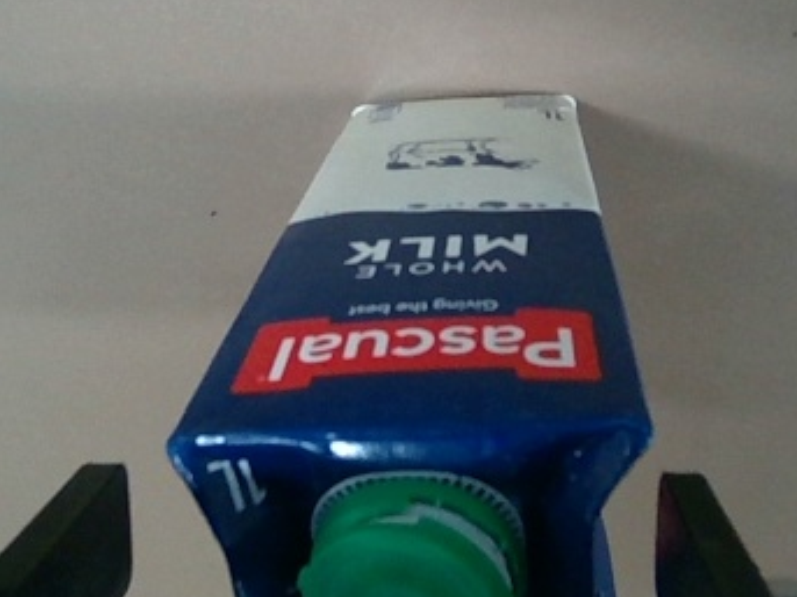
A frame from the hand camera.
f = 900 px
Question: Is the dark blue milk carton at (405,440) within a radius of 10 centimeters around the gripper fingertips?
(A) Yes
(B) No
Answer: A

